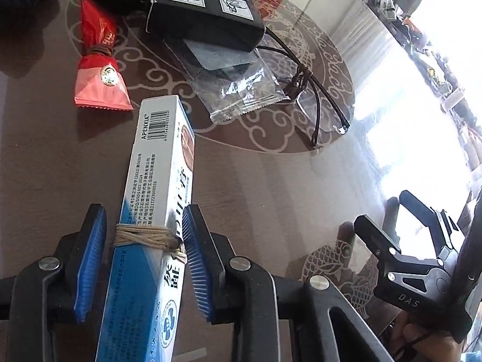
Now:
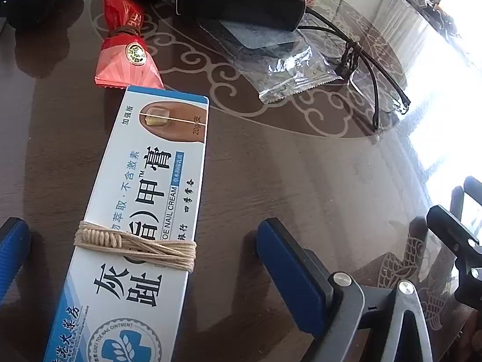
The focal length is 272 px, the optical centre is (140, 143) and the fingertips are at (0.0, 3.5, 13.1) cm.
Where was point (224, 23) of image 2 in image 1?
[188, 43]
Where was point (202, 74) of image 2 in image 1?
[163, 91]
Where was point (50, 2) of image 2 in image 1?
[30, 10]
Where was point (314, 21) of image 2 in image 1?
[271, 42]
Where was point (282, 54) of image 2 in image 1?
[236, 76]
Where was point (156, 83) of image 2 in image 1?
[124, 100]
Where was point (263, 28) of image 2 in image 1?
[222, 49]
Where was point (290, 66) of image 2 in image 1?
[241, 88]
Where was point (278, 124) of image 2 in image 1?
[224, 139]
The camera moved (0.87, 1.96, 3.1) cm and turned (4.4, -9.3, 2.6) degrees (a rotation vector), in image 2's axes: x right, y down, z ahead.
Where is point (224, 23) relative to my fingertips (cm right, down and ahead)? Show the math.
In image 1: (188, 43)
Lens distortion: too large to triangulate
Depth by eye ≈ 18.8 cm
Right of the camera ≈ 6.5 cm
Down from the camera ≈ -9.3 cm
Offset = (right, down, depth) − fingertips = (6.5, -9.3, 18.8) − (0.0, 3.5, 13.1) = (6.5, -12.8, 5.7) cm
Is that point where the fingertips would close? no
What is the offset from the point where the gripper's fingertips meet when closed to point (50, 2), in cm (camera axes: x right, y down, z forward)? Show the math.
In image 1: (30, 10)
Lens distortion: large, but it has little effect on this depth
With the camera's turn undone = (30, 10) rotated by (-4.4, 9.3, -2.6) degrees = (76, 45)
Shift in y = 45 − 2 = 43 px
Pixels from centre = 45 − 143 = -98 px
Depth = (focal length × move down − pixels from centre × move ahead) / shift = (272 × 1.96 − (-98) × 3.1) / 43 = (533.12 − (-303.8)) / 43 = 836.92 / 43 = 19.5 cm
Right of the camera ≈ -7.5 cm
Down from the camera ≈ -11.7 cm
Offset = (right, down, depth) − fingertips = (-7.5, -11.7, 19.5) − (0.0, 3.5, 13.1) = (-7.5, -15.2, 6.4) cm
Is that point where the fingertips would close? no
